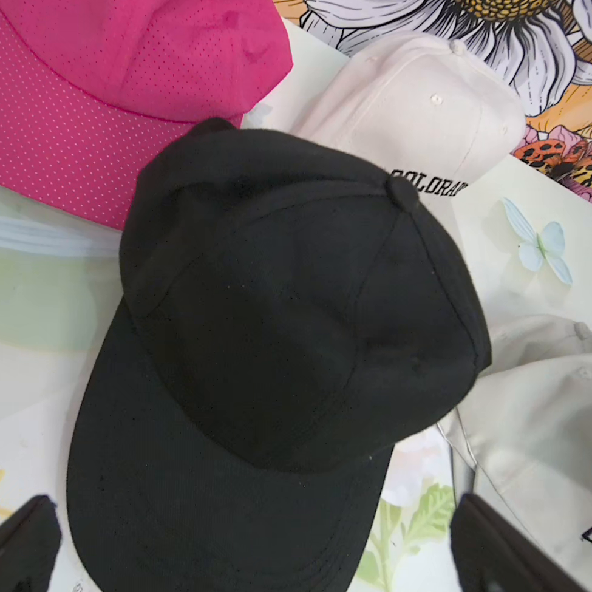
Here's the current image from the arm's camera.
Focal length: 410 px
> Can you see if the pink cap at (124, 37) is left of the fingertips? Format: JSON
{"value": true}
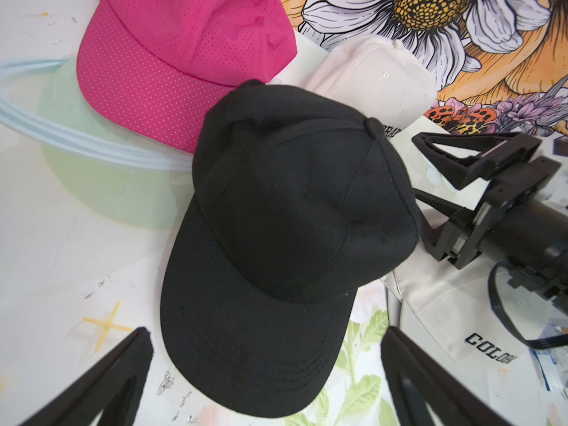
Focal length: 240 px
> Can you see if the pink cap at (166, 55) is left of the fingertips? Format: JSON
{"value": true}
